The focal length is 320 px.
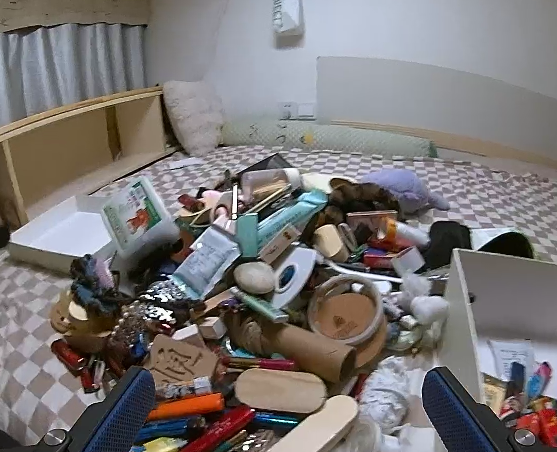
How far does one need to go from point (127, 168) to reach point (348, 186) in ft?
2.922

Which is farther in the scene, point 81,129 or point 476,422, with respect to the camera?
point 81,129

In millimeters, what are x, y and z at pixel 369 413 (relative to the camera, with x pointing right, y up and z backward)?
(79, -159, -232)

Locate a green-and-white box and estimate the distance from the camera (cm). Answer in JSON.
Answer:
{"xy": [135, 218], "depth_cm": 41.2}

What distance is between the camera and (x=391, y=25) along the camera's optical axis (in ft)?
3.570

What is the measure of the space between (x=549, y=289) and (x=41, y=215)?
101.6 cm

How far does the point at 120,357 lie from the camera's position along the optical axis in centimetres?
32.5

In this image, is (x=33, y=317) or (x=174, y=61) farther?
(x=174, y=61)

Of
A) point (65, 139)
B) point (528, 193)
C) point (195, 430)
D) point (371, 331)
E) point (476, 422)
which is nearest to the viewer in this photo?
point (476, 422)

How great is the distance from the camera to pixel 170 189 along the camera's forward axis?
90.3 centimetres

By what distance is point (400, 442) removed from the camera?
0.735 ft

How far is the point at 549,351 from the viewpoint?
0.283m

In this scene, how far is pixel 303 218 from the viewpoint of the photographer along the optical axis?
0.425 m

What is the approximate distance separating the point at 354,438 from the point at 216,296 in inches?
9.10

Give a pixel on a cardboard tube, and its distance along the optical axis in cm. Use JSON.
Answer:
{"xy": [313, 351], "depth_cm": 30.1}

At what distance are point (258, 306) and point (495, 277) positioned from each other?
0.939 ft

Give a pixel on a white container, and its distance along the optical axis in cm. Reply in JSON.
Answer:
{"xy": [540, 305], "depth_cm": 29.9}

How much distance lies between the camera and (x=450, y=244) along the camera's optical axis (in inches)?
18.49

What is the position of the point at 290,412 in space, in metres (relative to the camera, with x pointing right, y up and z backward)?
(0.010, -0.172, -0.259)

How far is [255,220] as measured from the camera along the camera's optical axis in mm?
426
